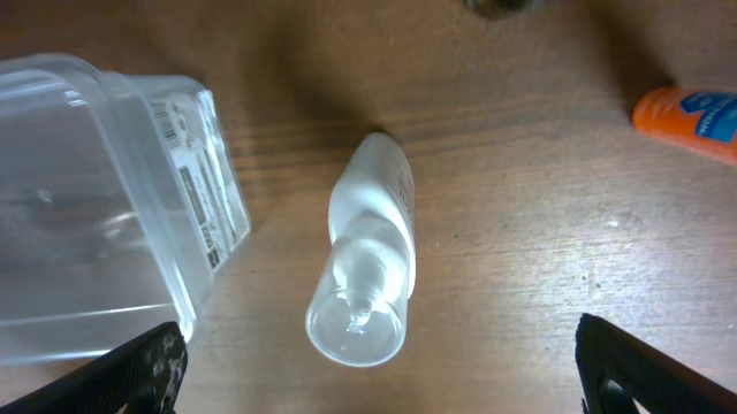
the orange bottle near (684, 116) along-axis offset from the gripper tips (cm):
10.0
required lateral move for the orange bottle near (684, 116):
right
